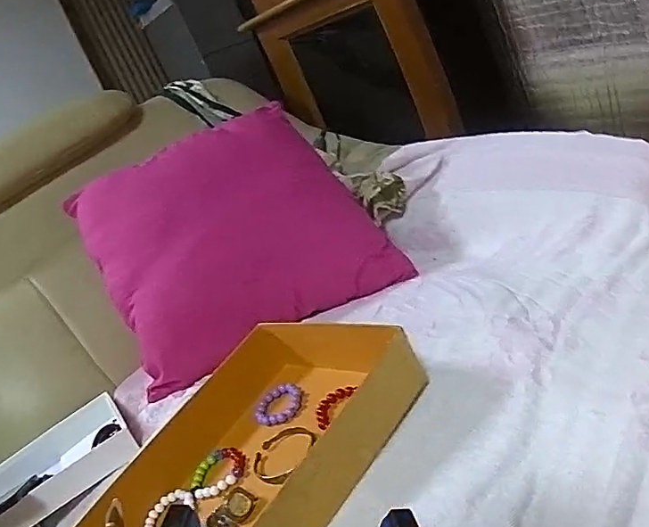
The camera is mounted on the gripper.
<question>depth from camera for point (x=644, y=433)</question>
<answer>33.5 cm</answer>
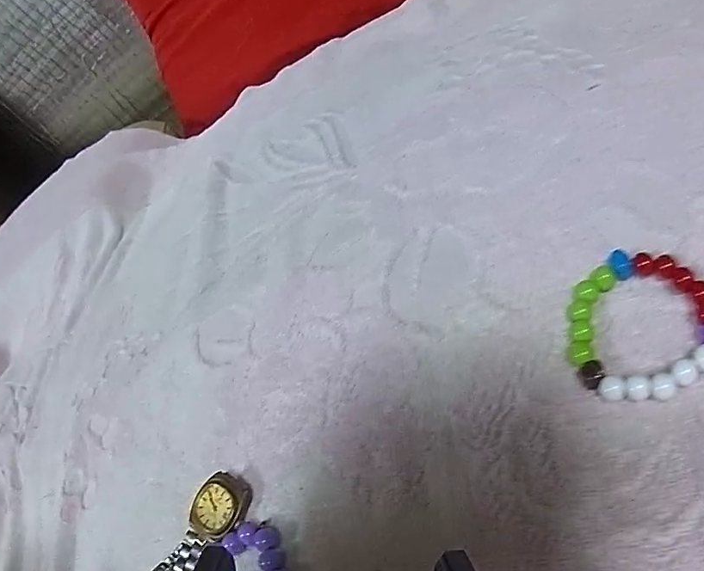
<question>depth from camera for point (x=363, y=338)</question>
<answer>22.9 cm</answer>
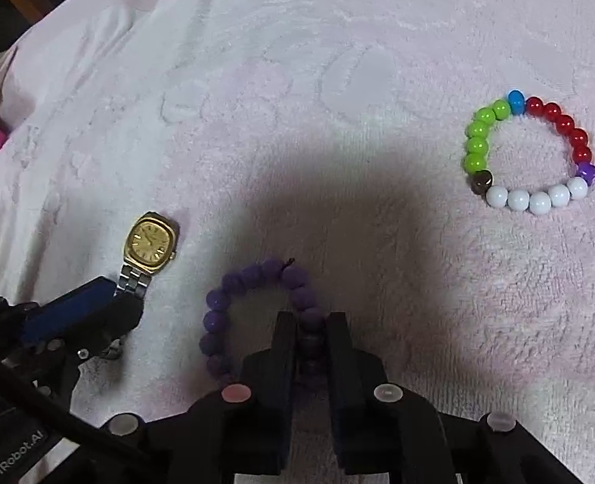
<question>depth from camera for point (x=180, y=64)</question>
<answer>25.8 cm</answer>
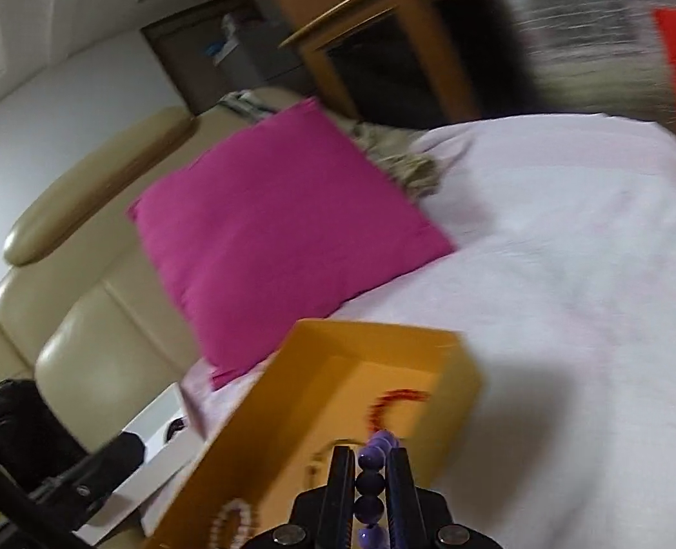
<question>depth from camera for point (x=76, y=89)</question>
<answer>321.7 cm</answer>
